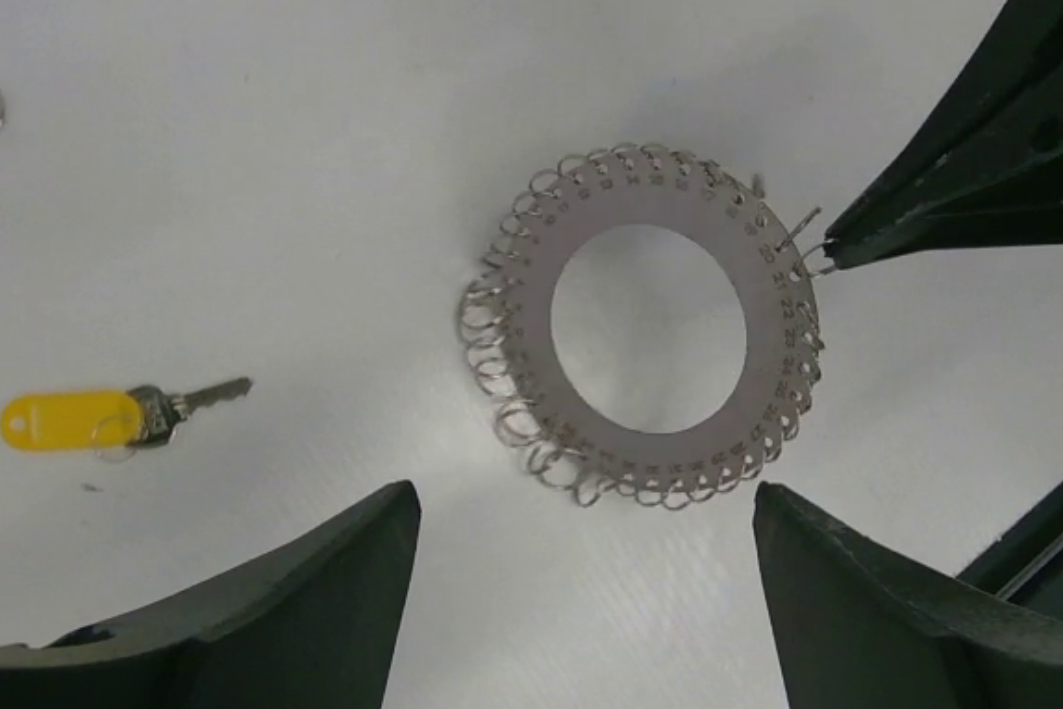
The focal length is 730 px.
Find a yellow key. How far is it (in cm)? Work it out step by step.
Location: (82, 421)
Endpoints: (70, 394), (73, 449)
Size in pixels = sqrt((73 - 70)^2 + (449 - 394)^2) = 55 px
True size ≈ 2.1 cm
Depth = focal length * true size / size in pixels = 730 * 2.1 / 55 = 27.9 cm
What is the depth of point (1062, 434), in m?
0.416
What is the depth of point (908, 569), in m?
0.099
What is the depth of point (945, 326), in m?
0.396
